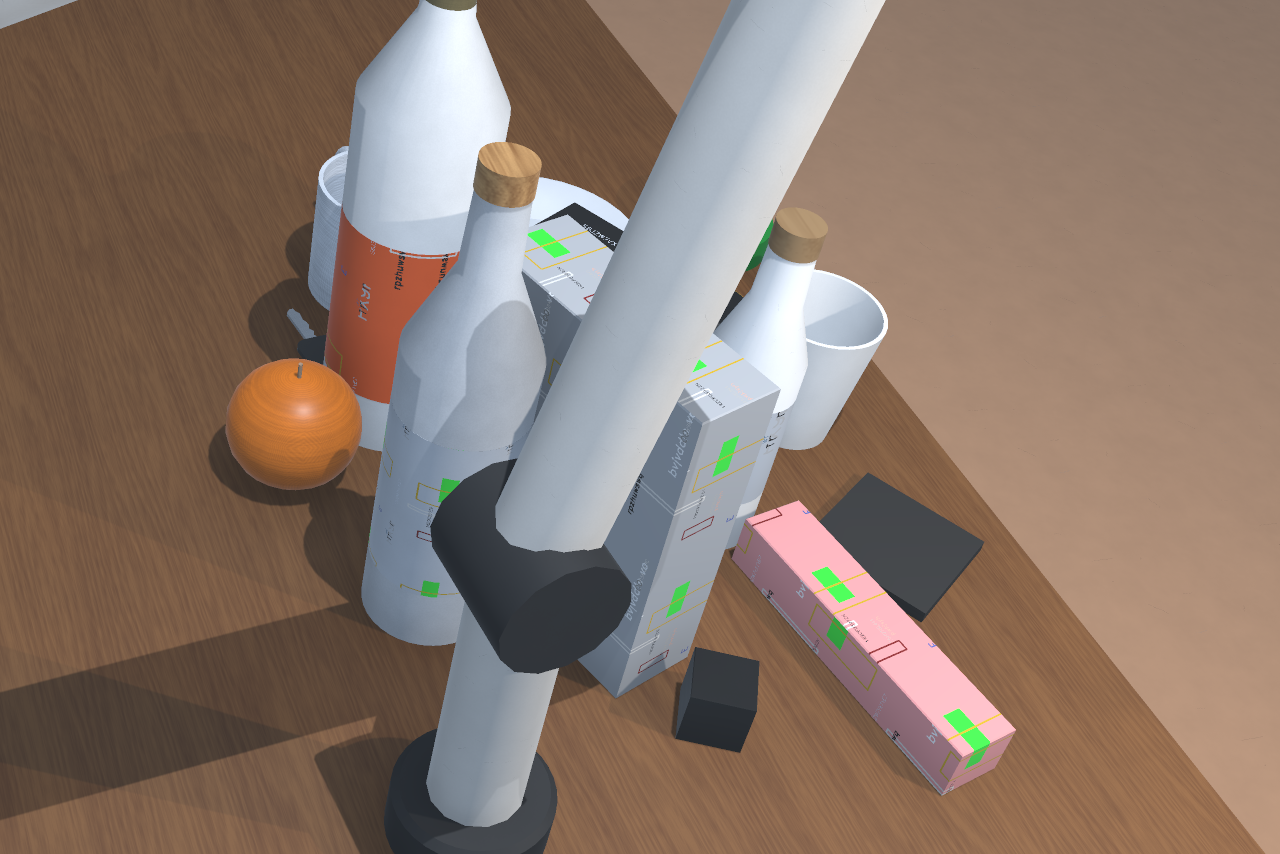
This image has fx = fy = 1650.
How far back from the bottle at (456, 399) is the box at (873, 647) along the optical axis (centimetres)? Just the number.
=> 13.9
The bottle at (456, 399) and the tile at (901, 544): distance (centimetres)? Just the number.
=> 37.7
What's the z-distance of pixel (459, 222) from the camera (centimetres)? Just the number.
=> 94.4
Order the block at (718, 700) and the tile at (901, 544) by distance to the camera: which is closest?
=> block
